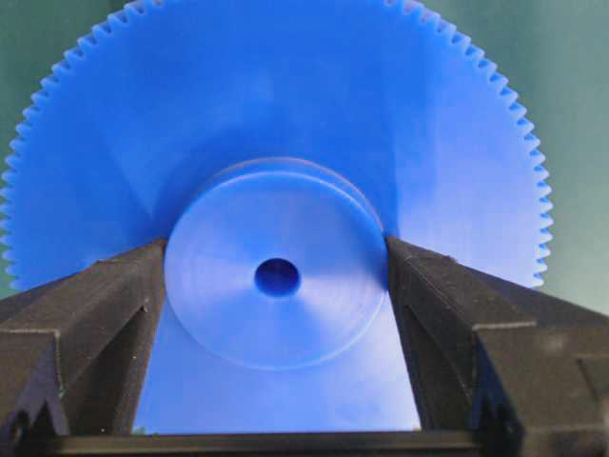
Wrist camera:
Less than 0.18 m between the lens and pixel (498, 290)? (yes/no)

yes

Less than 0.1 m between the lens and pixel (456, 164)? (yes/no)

no

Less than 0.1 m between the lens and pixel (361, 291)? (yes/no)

no

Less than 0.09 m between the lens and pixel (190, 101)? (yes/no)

no

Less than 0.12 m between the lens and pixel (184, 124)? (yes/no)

no

